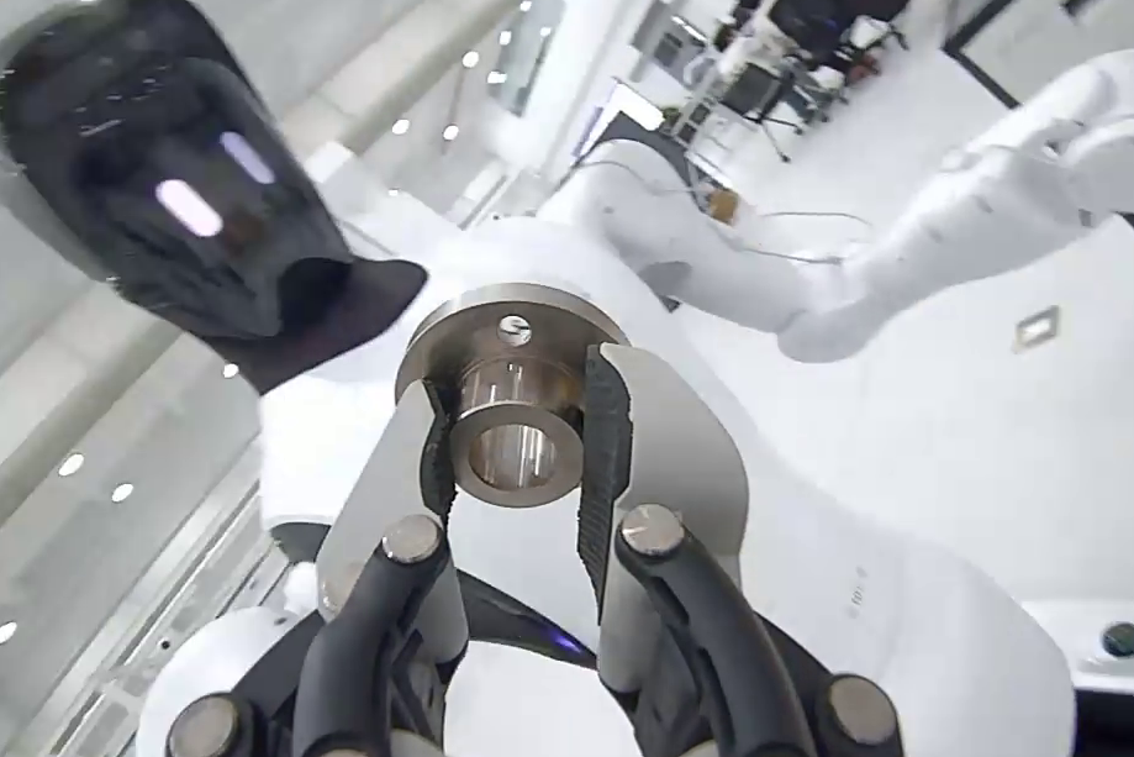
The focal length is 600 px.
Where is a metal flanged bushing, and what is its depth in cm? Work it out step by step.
Pixel: (504, 352)
Edges: (468, 491), (534, 284)
Span in the image = √((534 − 468)² + (491 − 284)²) = 217 px
Physical span ≈ 4.9 cm
Distance = focal length × physical span ÷ span in the image = 600 × 4.9 ÷ 217 = 13.5 cm
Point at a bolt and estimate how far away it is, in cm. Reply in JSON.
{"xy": [201, 732], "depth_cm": 6.9}
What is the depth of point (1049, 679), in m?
0.440
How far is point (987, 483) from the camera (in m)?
1.485
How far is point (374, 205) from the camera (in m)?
4.210
